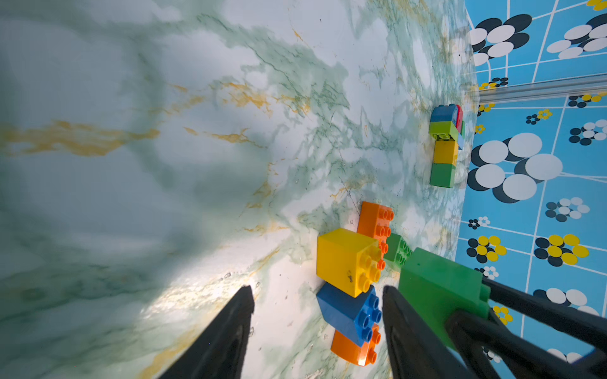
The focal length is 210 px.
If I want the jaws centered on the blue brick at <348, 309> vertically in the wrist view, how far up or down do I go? In the wrist camera image, the vertical offset of the blue brick at <348, 309> from the gripper's pointing line is 7.1 centimetres down.
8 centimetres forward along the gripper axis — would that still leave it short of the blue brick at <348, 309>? no
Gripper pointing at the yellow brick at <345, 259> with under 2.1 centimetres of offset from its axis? no
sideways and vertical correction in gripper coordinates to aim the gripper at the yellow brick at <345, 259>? To line the gripper up with the yellow brick at <345, 259> in its own frame, it should move 2.4 centimetres to the right and 3.3 centimetres down.
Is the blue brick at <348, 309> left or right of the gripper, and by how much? The left/right displacement of the blue brick at <348, 309> relative to the tool tip is 2.8 centimetres to the right.
